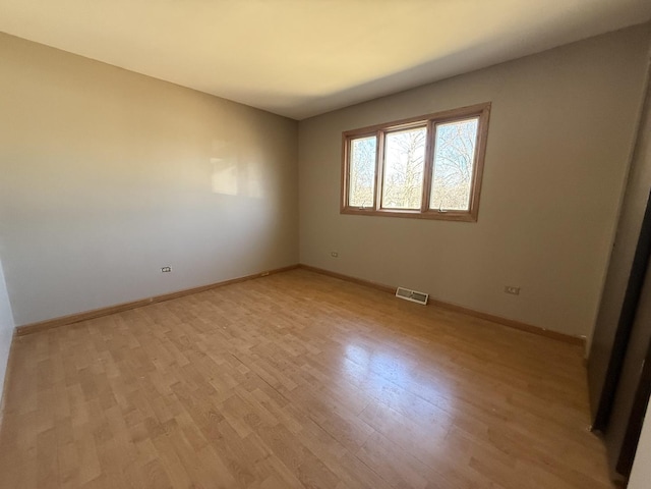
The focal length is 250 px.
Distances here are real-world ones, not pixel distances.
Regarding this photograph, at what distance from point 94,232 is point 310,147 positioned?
3240 millimetres

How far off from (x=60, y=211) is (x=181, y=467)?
2.75 meters

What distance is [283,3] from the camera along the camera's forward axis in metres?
1.77

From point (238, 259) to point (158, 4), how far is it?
9.78 ft

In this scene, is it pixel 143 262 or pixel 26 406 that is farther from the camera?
pixel 143 262

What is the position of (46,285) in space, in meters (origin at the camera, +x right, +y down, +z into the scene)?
(-2.79, 0.41, 2.52)

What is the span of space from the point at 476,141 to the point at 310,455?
3.19m

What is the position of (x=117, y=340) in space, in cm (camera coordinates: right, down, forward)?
(-194, 90, 235)

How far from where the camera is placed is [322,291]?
3719 millimetres

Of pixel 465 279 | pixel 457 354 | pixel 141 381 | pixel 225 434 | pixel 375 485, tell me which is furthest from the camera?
pixel 465 279

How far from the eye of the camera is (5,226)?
2.29m

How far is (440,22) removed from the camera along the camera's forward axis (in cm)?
194

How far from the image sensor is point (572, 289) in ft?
7.73

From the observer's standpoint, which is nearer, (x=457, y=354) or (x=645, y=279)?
(x=645, y=279)

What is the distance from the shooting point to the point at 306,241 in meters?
4.83

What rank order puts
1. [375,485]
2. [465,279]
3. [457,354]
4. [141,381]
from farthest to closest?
[465,279] > [457,354] > [141,381] > [375,485]

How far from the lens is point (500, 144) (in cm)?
260

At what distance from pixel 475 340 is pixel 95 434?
2918 mm

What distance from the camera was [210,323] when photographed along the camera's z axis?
2705 millimetres

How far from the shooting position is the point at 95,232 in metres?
2.75

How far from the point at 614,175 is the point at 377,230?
2341mm

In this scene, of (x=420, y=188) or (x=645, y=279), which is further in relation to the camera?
(x=420, y=188)

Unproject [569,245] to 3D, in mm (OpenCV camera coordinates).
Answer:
(2263, 5, 2344)
